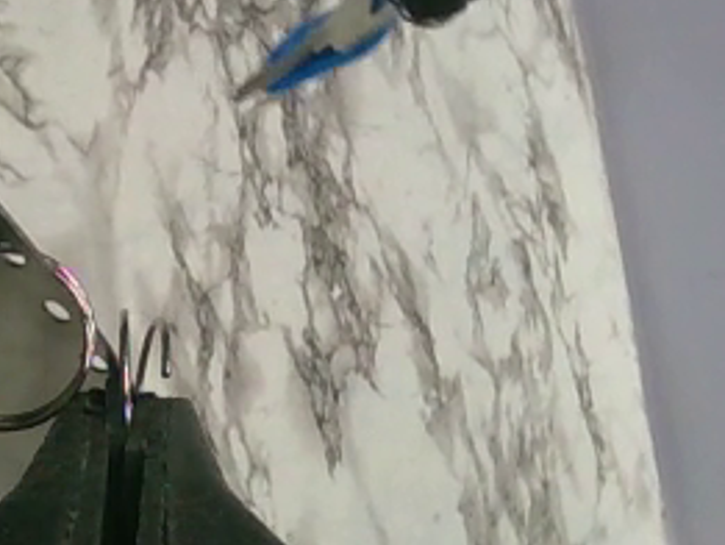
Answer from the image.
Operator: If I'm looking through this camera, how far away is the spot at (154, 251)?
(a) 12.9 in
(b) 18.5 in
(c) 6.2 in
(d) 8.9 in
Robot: b
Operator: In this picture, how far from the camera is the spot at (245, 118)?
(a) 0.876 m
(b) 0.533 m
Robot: b
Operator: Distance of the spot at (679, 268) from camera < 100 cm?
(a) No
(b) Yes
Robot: b
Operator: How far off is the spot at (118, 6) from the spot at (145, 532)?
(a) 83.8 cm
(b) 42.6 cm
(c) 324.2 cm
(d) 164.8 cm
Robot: b
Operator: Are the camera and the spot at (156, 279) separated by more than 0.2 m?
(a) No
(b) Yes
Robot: b
